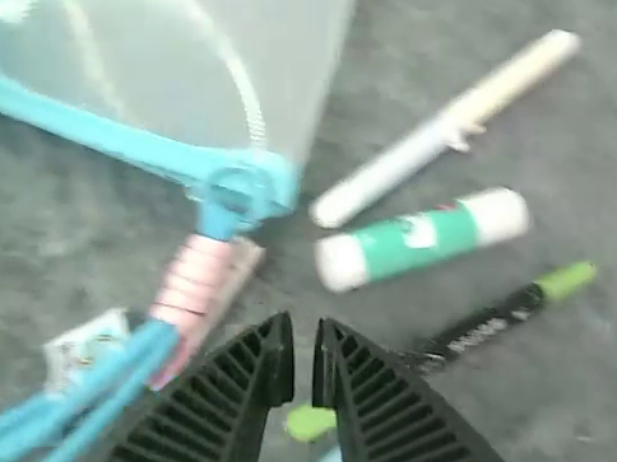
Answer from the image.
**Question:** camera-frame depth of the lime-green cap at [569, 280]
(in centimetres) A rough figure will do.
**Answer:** Somewhere near 23 centimetres.

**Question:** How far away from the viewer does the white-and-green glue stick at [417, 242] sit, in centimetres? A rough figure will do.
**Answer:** The depth is 21 centimetres.

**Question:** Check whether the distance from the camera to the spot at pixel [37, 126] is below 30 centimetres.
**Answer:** Yes

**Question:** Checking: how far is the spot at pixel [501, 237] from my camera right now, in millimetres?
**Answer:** Around 225 millimetres.

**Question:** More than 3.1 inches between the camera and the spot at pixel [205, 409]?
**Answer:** Yes

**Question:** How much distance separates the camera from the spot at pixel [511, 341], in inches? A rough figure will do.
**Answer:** Somewhere near 9 inches.

